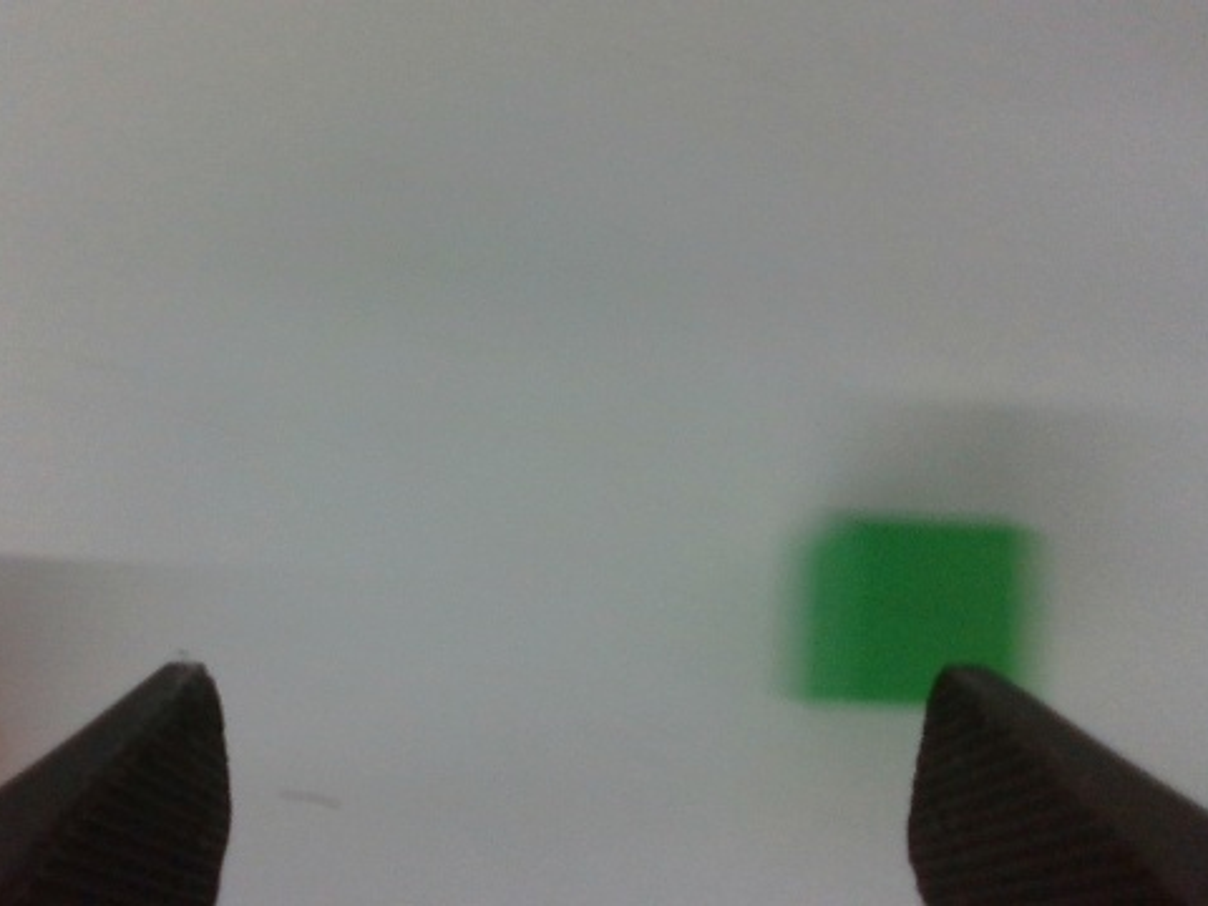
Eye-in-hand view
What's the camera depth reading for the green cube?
The depth is 0.294 m.
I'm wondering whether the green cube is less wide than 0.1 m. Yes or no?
Yes
